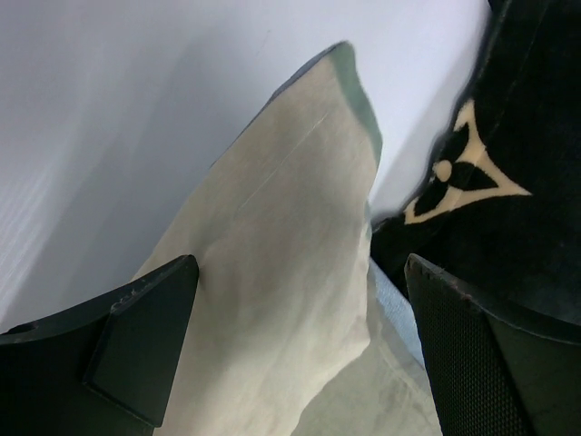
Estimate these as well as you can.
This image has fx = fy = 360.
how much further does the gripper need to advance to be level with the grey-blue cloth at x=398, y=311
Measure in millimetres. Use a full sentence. Along the gripper's pointing direction, the grey-blue cloth at x=398, y=311 lies ahead of the fingertips by 38 millimetres.
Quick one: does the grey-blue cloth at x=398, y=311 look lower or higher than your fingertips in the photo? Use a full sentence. The grey-blue cloth at x=398, y=311 is lower in the photo.
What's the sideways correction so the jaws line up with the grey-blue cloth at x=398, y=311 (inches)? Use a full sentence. The side offset from the fingertips to the grey-blue cloth at x=398, y=311 works out to 3.0 inches right.
